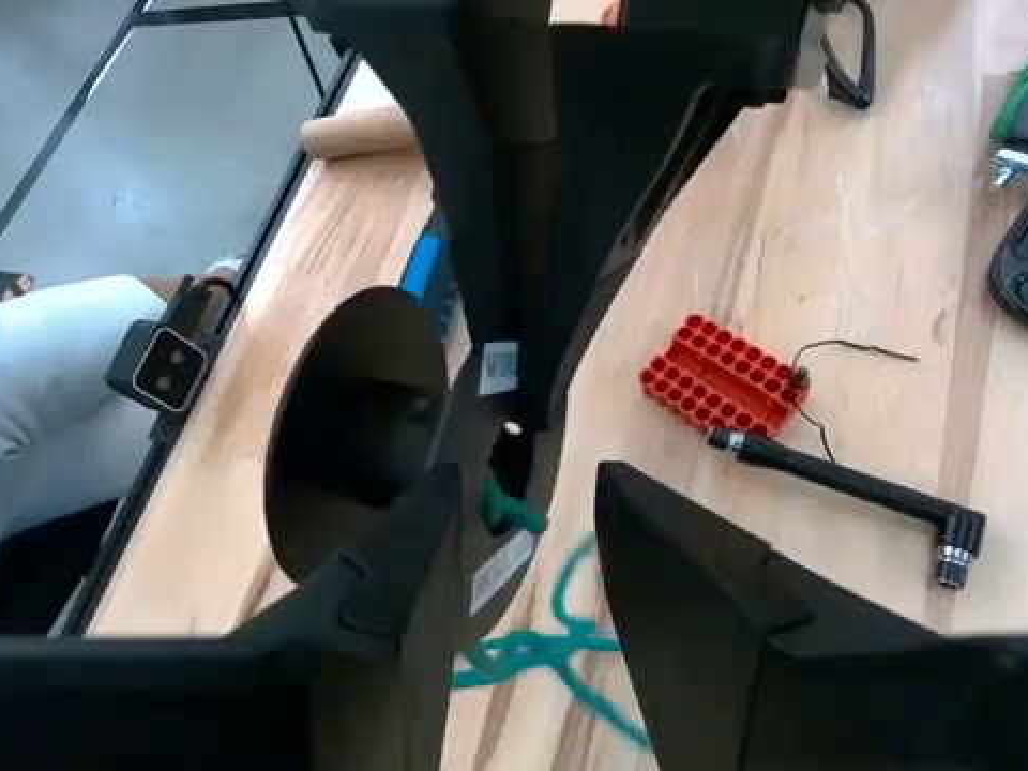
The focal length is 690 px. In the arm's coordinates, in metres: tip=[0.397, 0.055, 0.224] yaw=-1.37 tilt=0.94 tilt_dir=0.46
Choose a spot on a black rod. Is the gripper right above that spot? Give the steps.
Black rod: pixel (844, 482)
Where the gripper would land: (659, 681)
Error right in the picture ~ 0.088 m
Error up in the picture ~ 0.070 m
Picture right, in the arm's axes = (cos(yaw), sin(yaw)) = (cos(-1.37), sin(-1.37)) = (0.199, -0.980)
Picture up, in the arm's axes = (-sin(yaw), cos(yaw)) = (0.980, 0.199)
Move = error right * picture right + error up * picture up = 0.088 * (0.199, -0.980) + 0.070 * (0.980, 0.199) = (0.086, -0.072) m
New position = tip + move = (0.397, 0.055) + (0.086, -0.072) = (0.483, -0.017) m
Distance to move = sqrt(0.086**2 + (-0.072)**2) = 0.112 m
Lined up (within 0.02 m)? 0.112 >= 0.02, so no
